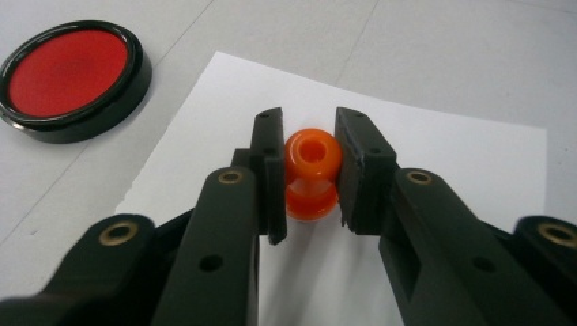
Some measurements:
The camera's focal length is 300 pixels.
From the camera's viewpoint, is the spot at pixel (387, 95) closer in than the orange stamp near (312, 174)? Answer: no
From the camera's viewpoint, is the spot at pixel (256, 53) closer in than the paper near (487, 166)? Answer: no
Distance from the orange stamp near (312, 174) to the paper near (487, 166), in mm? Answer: Straight line: 76 mm.
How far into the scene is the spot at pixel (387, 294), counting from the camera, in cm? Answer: Its depth is about 9.9 cm.
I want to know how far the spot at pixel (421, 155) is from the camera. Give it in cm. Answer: It's roughly 12.2 cm from the lens.
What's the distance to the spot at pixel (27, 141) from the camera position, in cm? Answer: Maybe 13.7 cm.
